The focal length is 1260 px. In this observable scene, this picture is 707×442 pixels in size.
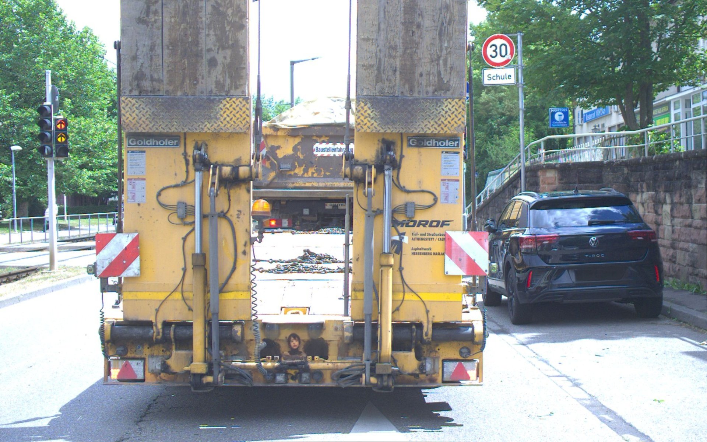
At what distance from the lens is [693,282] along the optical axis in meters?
17.1

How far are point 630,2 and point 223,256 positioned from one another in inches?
681

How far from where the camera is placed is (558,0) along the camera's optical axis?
82.9 ft

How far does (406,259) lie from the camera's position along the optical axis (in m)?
8.22

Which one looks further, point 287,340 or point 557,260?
point 557,260

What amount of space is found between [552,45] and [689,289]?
9.67 metres

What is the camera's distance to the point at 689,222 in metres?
17.3

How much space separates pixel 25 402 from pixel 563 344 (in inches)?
232

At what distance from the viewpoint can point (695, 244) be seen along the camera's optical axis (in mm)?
17102

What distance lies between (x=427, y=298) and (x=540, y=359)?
154 inches

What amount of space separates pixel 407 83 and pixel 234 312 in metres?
1.86

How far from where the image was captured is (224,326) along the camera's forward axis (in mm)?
8247

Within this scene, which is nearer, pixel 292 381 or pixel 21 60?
pixel 292 381

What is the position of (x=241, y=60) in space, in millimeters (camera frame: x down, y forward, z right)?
(-988, 8053, -704)

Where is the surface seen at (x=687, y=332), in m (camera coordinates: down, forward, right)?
(1.25, 13.67, 3.65)

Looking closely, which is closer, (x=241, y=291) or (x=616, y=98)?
(x=241, y=291)

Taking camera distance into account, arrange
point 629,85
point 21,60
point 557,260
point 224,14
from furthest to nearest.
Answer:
point 21,60 > point 629,85 > point 557,260 > point 224,14

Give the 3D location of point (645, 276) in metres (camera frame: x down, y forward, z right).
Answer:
(0.67, 14.28, 3.34)

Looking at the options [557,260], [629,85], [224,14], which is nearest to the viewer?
[224,14]

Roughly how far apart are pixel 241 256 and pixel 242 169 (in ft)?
1.86

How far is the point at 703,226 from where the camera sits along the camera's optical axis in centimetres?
1652

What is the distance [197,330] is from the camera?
811 cm

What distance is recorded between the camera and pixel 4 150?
211 ft
